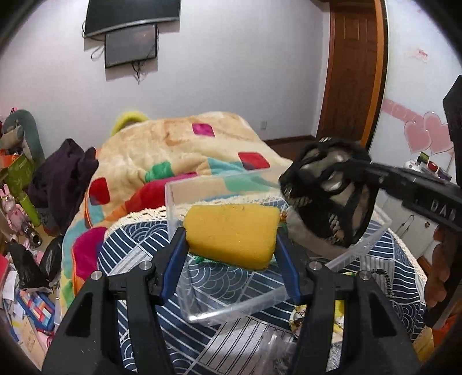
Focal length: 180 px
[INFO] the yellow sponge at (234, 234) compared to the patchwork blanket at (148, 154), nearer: yellow sponge
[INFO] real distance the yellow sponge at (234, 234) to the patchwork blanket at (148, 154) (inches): 21.9
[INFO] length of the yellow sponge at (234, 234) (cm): 5.6
